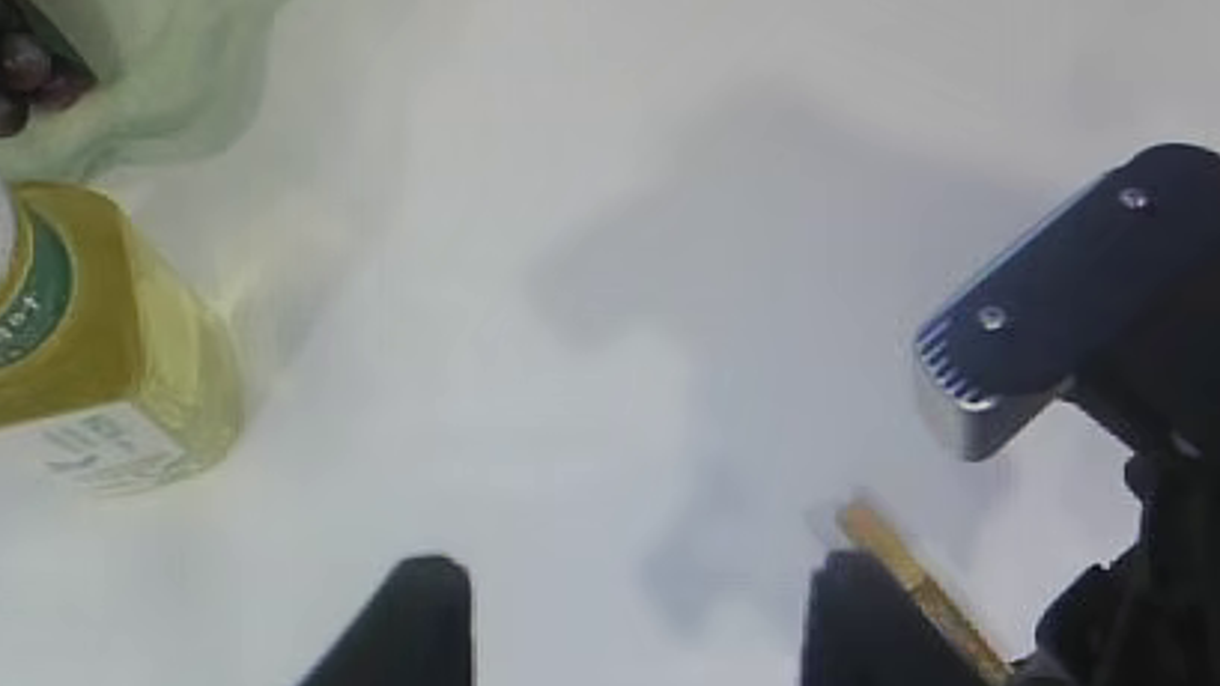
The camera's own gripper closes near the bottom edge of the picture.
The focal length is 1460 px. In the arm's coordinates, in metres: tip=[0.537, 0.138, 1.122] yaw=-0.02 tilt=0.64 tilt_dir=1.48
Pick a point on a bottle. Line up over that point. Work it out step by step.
Bottle: pixel (28, 320)
Where the gripper would land: (558, 665)
Offset right in the picture: about -0.120 m
Offset up in the picture: about 0.073 m
Picture right, in the arm's axes = (cos(yaw), sin(yaw)) = (cos(-0.02), sin(-0.02)) = (1.000, -0.020)
Picture up, in the arm's axes = (-sin(yaw), cos(yaw)) = (0.020, 1.000)
Move = offset right * picture right + offset up * picture up = -0.120 * (1.000, -0.020) + 0.073 * (0.020, 1.000) = (-0.119, 0.075) m
Goal = tip + move = (0.537, 0.138) + (-0.119, 0.075) = (0.418, 0.213) m
Distance to move = sqrt((-0.119)^2 + 0.075^2) = 0.141 m
Lined up before moving (within 0.02 m)? 0.141 >= 0.02, so no
